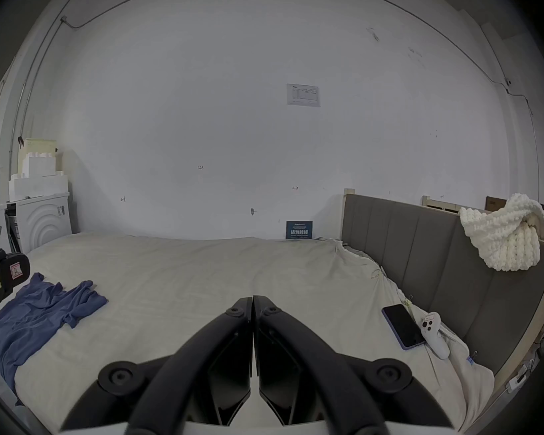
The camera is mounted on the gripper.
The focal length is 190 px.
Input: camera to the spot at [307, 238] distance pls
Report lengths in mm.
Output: About 1250 mm from the camera.
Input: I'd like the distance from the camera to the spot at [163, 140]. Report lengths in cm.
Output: It's roughly 106.1 cm from the lens.
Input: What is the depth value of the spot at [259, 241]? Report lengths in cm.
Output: Depth: 111.2 cm.
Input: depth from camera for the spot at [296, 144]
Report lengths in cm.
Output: 113.7 cm.
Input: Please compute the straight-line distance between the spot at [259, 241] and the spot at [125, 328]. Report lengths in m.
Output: approx 0.850 m
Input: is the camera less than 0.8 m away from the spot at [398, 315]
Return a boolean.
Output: True
